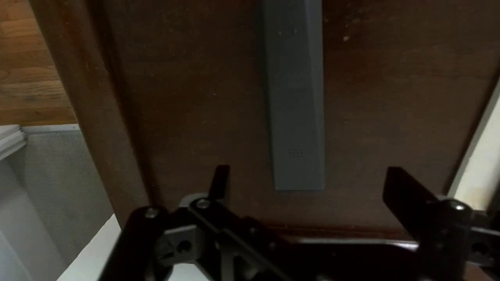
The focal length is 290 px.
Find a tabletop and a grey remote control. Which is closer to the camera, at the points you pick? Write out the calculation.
Tabletop: pixel (195, 102), depth ≈ 25.1 cm
Grey remote control: pixel (295, 105), depth ≈ 21.0 cm
Compare the depths: 21.0 < 25.1
Answer: grey remote control
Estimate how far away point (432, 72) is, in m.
0.207
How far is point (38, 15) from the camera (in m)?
0.208
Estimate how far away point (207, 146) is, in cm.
27.2
